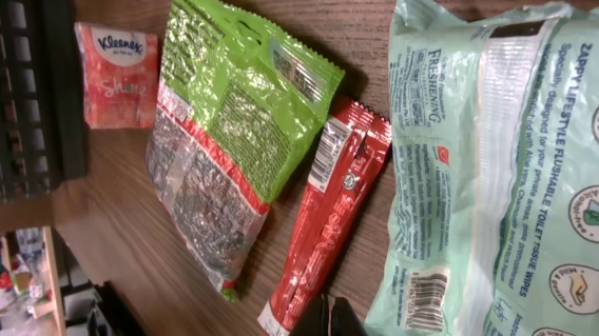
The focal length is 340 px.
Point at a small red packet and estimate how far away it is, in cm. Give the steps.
Location: (119, 52)
Edges: (116, 31), (116, 127)
Apparent size = 127 - 31 = 96 px
True size: about 7.2 cm
Distance = focal length * true size / apparent size = 340 * 7.2 / 96 = 25.5 cm
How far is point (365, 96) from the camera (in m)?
0.145
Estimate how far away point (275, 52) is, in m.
0.161
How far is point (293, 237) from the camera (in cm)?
17.6
